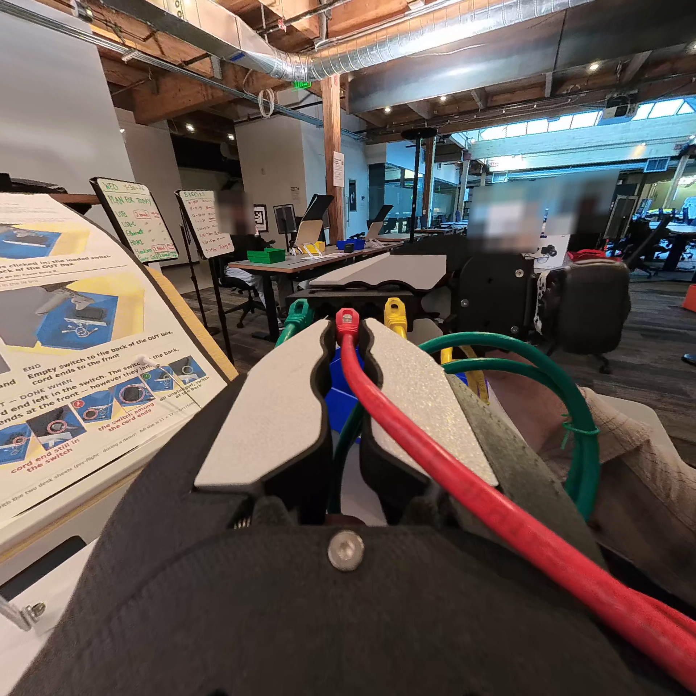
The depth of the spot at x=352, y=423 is 13 centimeters.
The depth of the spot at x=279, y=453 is 7 centimeters.
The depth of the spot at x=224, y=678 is 4 centimeters.
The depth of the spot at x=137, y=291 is 34 centimeters.
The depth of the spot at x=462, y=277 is 21 centimeters.
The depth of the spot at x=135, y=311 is 33 centimeters.
